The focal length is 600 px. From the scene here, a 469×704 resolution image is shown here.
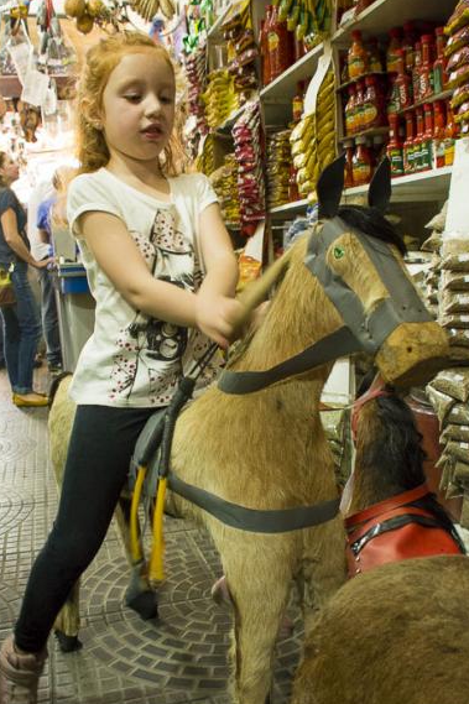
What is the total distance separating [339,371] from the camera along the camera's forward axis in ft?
8.99

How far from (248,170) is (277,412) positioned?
279 centimetres

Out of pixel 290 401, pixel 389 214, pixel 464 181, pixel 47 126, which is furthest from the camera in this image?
pixel 47 126

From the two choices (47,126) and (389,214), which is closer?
(389,214)

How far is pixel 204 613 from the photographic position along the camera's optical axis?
2.19m

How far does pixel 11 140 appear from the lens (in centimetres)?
802

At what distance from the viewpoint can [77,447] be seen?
144 cm

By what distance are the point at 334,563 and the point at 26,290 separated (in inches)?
188

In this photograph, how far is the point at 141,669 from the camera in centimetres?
189

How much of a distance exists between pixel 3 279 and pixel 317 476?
15.0ft

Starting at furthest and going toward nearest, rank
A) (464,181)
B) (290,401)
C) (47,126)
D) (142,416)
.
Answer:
1. (47,126)
2. (464,181)
3. (142,416)
4. (290,401)

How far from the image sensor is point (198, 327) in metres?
1.20

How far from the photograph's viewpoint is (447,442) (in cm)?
179

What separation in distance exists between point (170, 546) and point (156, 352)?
1.57 metres

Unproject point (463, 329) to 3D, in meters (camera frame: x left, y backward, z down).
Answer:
(-0.66, -1.75, -0.06)

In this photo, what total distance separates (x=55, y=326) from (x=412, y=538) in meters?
5.16

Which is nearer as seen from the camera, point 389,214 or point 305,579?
point 305,579

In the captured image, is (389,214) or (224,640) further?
(389,214)

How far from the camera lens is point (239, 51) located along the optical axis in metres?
3.73

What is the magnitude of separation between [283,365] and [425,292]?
1011 millimetres

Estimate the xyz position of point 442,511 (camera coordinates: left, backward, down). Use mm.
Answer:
(-550, -1585, 423)

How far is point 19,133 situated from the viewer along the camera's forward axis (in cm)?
784

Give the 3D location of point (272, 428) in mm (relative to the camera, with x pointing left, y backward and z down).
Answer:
(-78, -1222, 157)
